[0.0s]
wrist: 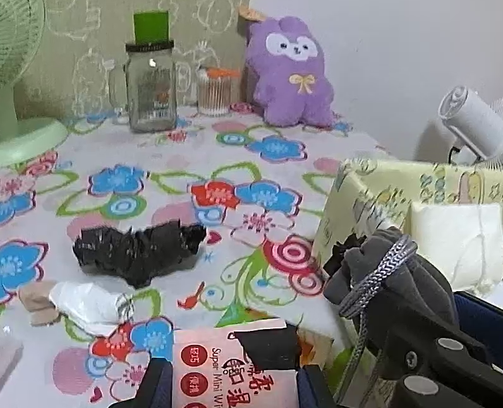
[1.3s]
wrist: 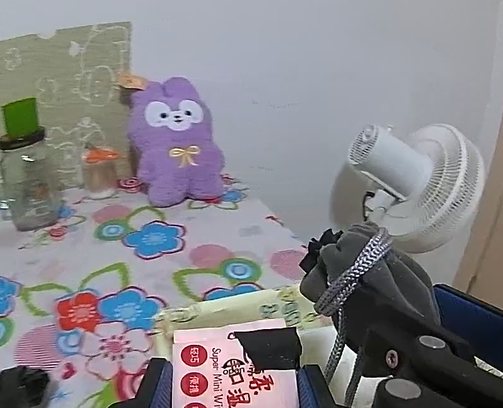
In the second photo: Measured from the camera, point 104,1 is 54.7 cm away.
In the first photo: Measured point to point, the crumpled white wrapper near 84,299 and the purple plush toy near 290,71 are 48.6 cm apart.
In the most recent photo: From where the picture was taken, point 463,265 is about 122.2 cm away.
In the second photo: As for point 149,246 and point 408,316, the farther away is point 149,246.
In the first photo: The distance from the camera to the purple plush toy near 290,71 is 60.5 cm.
